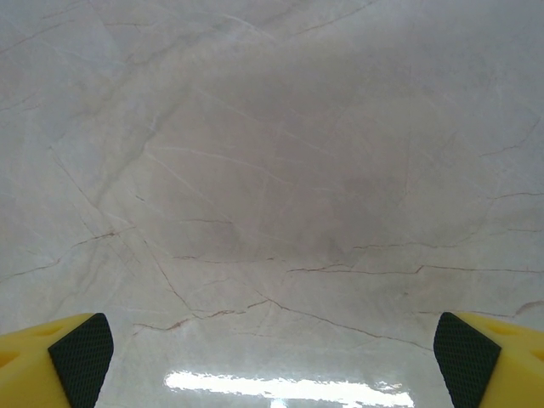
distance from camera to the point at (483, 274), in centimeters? Estimated at 11.9 centimeters.
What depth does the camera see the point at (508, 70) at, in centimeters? 11.6 centimeters from the camera.
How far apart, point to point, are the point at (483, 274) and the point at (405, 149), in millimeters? Just about 53 millimeters.
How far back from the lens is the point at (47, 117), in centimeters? The camera is 17.2 centimeters from the point at (47, 117).
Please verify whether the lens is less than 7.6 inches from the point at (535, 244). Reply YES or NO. YES
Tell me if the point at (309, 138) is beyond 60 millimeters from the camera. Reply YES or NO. YES
